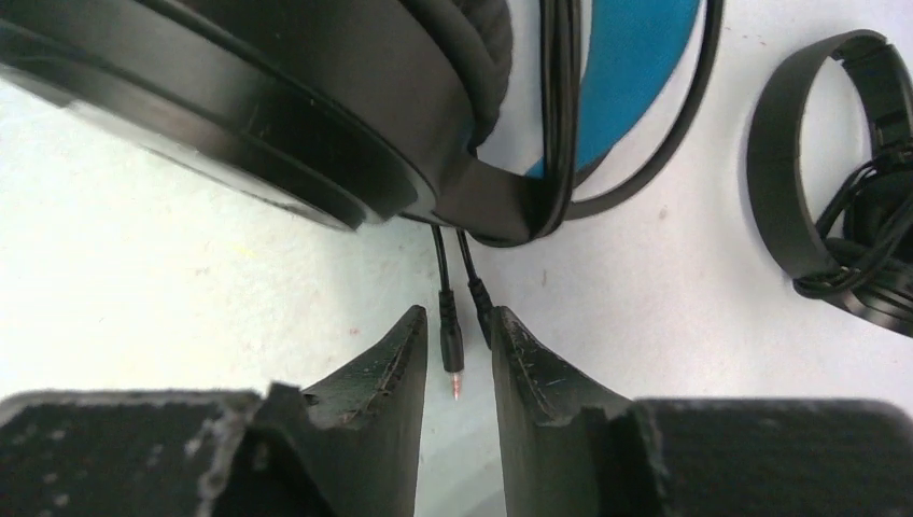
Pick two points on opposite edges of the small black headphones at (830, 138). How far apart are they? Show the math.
Real size ≈ 14.5 cm
Edge pixels: (830, 38), (830, 303)
Apparent size = 303 − 38 = 265 px
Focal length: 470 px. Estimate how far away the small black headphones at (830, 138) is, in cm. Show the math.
Depth = focal length × real size / apparent size = 470 × 14.5 / 265 = 25.7 cm
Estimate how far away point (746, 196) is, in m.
0.262
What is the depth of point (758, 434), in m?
0.032
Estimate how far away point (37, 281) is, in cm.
12.4
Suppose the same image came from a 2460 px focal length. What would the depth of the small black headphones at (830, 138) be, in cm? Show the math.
Depth = focal length × real size / apparent size = 2460 × 14.5 / 265 = 134.6 cm
